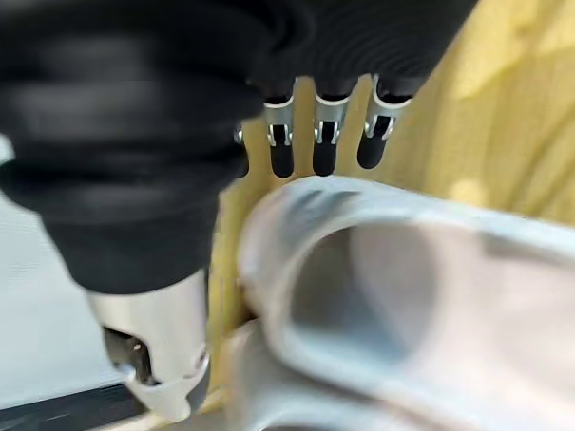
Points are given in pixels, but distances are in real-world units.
Prompt: How far is point (418, 19) from point (148, 347)?
Response: around 3.3 inches

Prompt: quick q: point (19, 286) farther from cam than point (148, 347)?
Response: yes

Prompt: Distance of point (551, 20) from the lens?
Response: around 8.7 inches

Prompt: Compute the depth of point (418, 19) in camera coordinates.
Response: around 2.3 inches

Prompt: Point (264, 73) is how far from the camera?
Response: around 2.4 inches

Prompt: depth from camera for point (66, 302)
Response: around 6.3 inches

